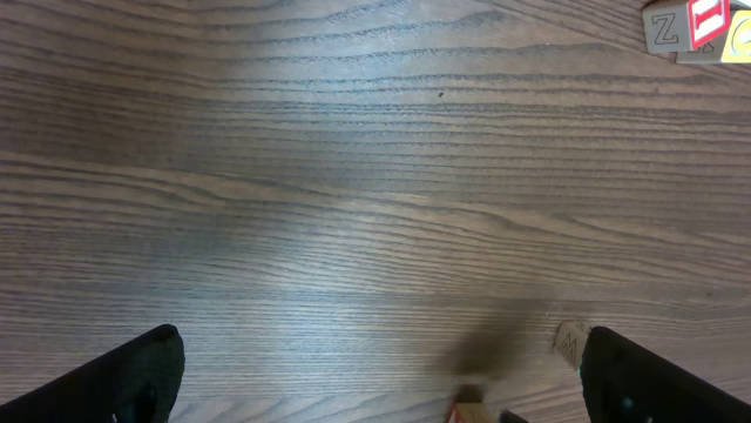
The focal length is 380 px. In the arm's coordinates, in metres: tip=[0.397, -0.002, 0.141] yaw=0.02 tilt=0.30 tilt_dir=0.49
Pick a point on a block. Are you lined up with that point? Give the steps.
Block: pixel (684, 22)
Spot straight below the gripper: (311, 191)
Error right in the picture ≈ 0.224 m
Error up in the picture ≈ 0.101 m
Picture right, in the arm's axes = (cos(yaw), sin(yaw)) = (cos(0.02), sin(0.02)) = (1.000, 0.020)
Picture up, in the arm's axes = (-sin(yaw), cos(yaw)) = (-0.020, 1.000)
Move = error right × picture right + error up × picture up = 0.224 × (1.000, 0.020) + 0.101 × (-0.020, 1.000) = (0.222, 0.105) m
New position = tip + move = (0.397, -0.002) + (0.222, 0.105) = (0.619, 0.103) m
Length of the move = √(0.222² + 0.105²) = 0.246 m
Lined up (within 0.02 m)? 0.246 ≥ 0.02, so no
